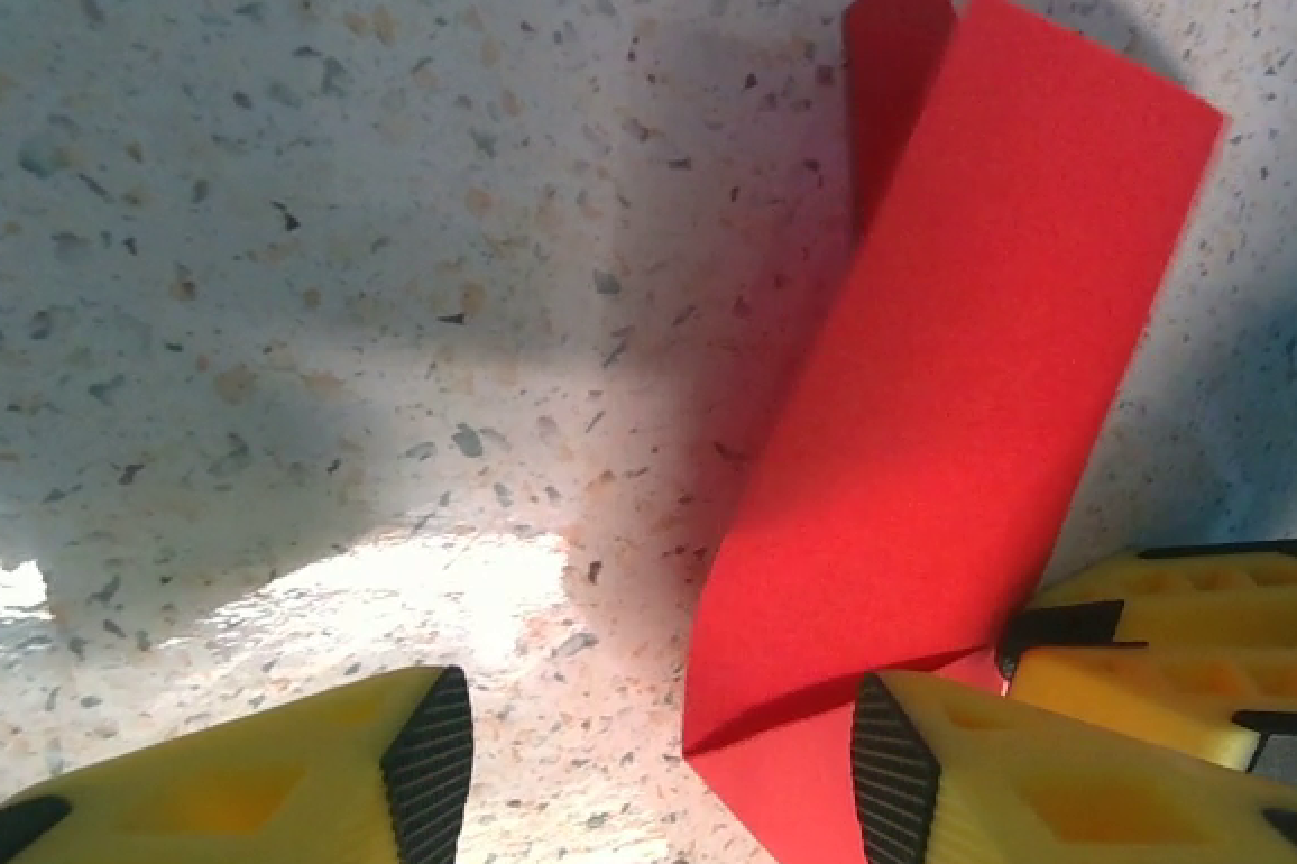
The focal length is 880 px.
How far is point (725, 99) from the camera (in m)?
0.111
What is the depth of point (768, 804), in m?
0.159
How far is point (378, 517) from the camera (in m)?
0.108
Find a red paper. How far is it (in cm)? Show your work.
Location: (925, 456)
Edge pixels: (739, 815), (1053, 25)
Size in pixels = √((1053 − 739)² + (815 − 25)²) = 850 px
True size ≈ 13.7 cm
Depth = focal length × true size ÷ size in pixels = 880 × 13.7 ÷ 850 = 14.2 cm
